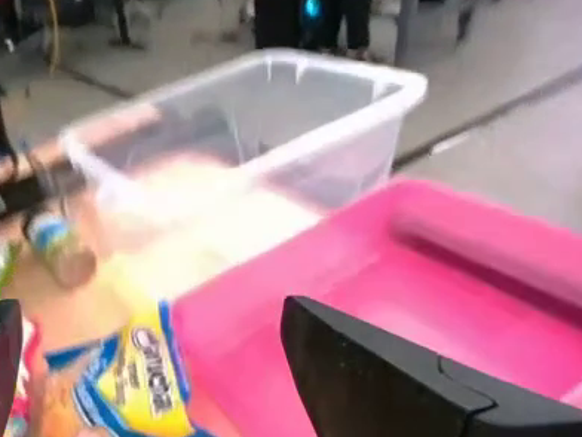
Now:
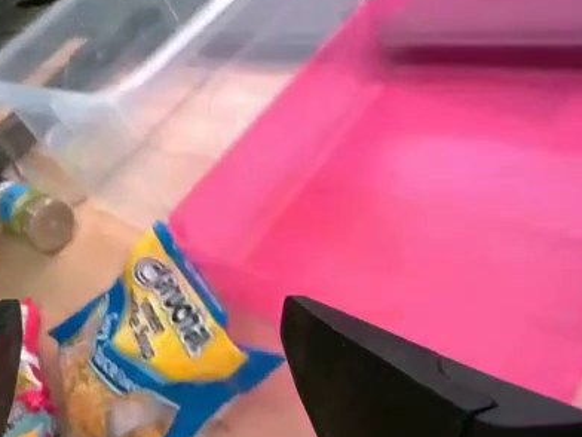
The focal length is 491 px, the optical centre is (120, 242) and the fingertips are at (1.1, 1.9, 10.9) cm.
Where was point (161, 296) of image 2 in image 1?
[145, 360]
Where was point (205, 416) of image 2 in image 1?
out of view
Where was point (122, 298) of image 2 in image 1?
[114, 350]
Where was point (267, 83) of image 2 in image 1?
[298, 215]
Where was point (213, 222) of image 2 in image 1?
[204, 317]
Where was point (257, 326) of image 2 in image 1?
[210, 411]
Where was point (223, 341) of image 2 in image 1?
[180, 413]
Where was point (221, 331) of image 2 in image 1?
[182, 405]
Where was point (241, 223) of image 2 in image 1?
[227, 324]
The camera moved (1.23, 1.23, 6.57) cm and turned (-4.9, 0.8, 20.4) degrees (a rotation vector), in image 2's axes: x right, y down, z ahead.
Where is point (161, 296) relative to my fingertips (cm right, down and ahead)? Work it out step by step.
Match in image 1: (145, 360)
Lens distortion: small
With the camera's turn undone = (145, 360) rotated by (4.9, -0.8, -20.4) degrees = (170, 303)
Shift in x = 170 − 161 = 9 px, too small to triangulate
Depth ≈ 26.2 cm
Right of the camera = (x − centre x) × depth ÷ focal length = (161 − 120) × 26.2 ÷ 491 = 2.2 cm
Down from the camera = (y − centre y) × depth ÷ focal length = (296 − 242) × 26.2 ÷ 491 = 2.9 cm
From the fingertips = (right, down, depth) − fingertips = (2.2, 2.9, 26.2) − (1.1, 1.9, 10.9) = (1.1, 1.0, 15.3) cm
If I closed now, would that point be between the fingertips? no
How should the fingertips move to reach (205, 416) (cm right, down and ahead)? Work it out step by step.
Match in image 1: out of view, so can't triangulate
Depth ≈ 22.2 cm
Right of the camera = (x − centre x) × depth ÷ focal length = (205 − 120) × 22.2 ÷ 491 = 3.8 cm
Down from the camera = (y − centre y) × depth ÷ focal length = (416 − 242) × 22.2 ÷ 491 = 7.9 cm
From the fingertips = (right, down, depth) − fingertips = (3.8, 7.9, 22.2) − (1.1, 1.9, 10.9) = (2.7, 6.0, 11.3) cm
If I closed now, would that point be between the fingertips? no
